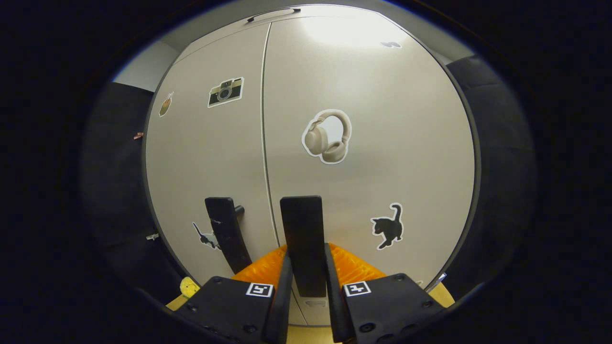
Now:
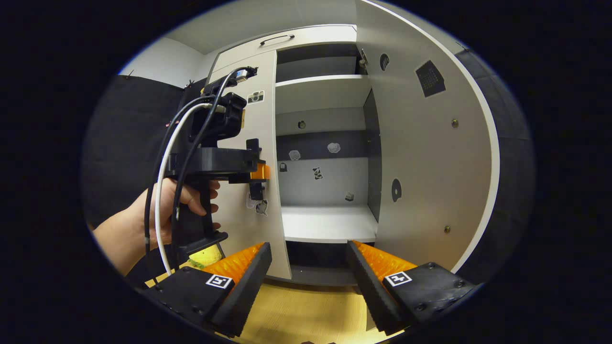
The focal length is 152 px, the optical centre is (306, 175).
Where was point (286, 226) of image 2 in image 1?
hidden
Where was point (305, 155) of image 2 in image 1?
hidden
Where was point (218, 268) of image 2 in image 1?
on the gripper
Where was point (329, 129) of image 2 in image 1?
hidden
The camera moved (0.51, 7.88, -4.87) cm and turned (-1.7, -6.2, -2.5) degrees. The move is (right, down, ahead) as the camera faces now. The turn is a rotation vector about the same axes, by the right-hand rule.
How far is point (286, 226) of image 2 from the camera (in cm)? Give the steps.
Same point in image 1: hidden, so can't triangulate
Depth by eye ~ 42.4 cm
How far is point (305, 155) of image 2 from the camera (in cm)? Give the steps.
Same point in image 1: hidden, so can't triangulate
Depth by eye ~ 59.8 cm
